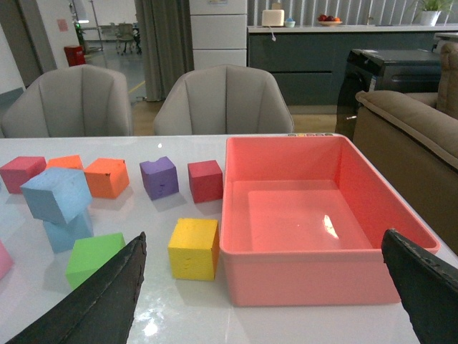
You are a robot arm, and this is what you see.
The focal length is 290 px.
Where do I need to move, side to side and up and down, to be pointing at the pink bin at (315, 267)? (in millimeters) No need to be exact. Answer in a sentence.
It needs 88 millimetres right and 179 millimetres down.
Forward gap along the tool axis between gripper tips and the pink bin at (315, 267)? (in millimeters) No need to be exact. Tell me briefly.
Around 148 millimetres to go.
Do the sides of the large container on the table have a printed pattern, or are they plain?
The sides of the container are plain, with no printed pattern.
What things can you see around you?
I can see colored blocks and a pinkish-red bin on a table, with chairs, a brown sofa and kitchen cabinets behind.
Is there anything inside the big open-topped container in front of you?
No, the container is empty.
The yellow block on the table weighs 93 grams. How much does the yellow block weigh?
93 grams
